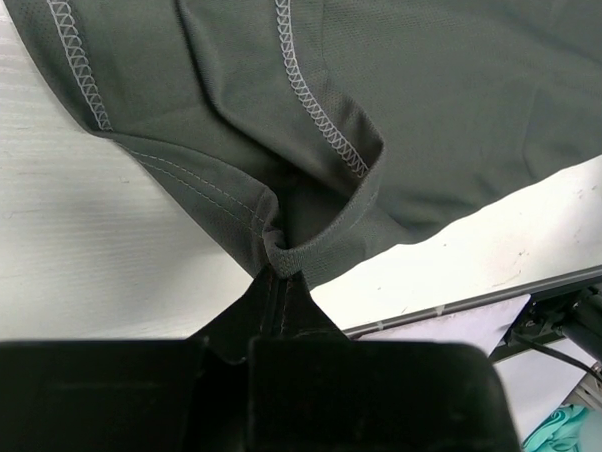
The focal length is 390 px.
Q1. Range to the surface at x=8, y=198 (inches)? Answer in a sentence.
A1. The estimated depth of the surface at x=8, y=198 from the camera is 6.0 inches.

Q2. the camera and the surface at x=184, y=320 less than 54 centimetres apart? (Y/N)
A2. Y

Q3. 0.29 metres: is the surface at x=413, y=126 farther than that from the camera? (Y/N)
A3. N

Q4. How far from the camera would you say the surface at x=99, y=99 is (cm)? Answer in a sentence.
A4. The surface at x=99, y=99 sits 14.6 centimetres from the camera.

